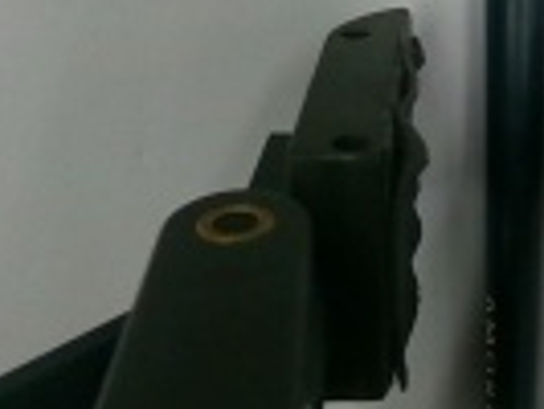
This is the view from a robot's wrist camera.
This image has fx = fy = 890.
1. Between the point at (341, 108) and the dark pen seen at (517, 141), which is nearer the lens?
Closer: the point at (341, 108)
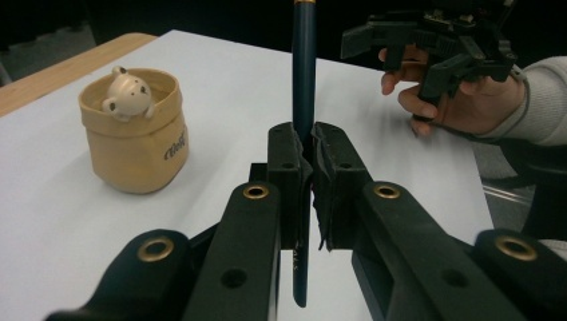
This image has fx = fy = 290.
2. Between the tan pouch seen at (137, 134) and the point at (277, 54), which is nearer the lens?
Closer: the tan pouch seen at (137, 134)
